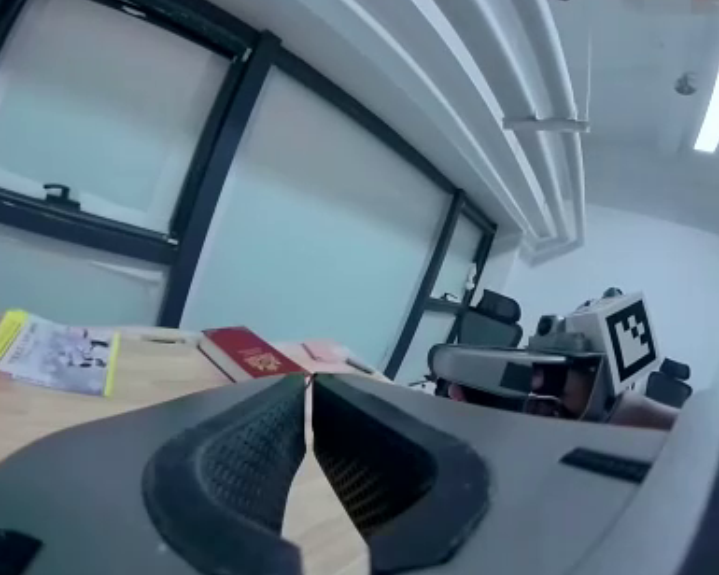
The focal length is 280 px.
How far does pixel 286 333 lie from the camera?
1484 mm

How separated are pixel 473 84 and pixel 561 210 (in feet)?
5.971

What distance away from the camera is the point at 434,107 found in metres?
1.164

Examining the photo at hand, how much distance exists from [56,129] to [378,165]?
149.3cm

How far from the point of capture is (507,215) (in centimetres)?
236.4

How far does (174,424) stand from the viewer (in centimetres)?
6.4

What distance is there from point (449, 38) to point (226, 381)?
1.416m

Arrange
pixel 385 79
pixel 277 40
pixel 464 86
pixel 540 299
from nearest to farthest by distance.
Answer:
pixel 277 40 < pixel 385 79 < pixel 464 86 < pixel 540 299

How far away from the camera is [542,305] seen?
3244 mm

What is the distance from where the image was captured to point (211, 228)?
3.304 feet

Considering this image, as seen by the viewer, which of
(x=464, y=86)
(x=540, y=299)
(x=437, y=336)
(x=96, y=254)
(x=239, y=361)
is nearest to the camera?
(x=239, y=361)

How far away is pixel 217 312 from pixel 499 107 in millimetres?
1726

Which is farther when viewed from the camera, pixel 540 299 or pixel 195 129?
pixel 540 299

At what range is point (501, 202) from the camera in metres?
2.086

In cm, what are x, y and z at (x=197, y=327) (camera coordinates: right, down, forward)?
(-70.4, 20.0, 111.9)

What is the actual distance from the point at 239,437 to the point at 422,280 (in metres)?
2.220

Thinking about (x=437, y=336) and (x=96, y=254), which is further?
(x=437, y=336)

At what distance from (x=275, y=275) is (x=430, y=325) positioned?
68.28 inches

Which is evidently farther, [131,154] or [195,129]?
[195,129]

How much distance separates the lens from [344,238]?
1.520 meters

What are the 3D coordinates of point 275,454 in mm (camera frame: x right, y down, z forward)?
(-26, 58, 89)

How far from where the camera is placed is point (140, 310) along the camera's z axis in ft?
2.961

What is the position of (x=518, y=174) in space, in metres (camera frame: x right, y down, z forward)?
(1.206, -0.786, 1.900)
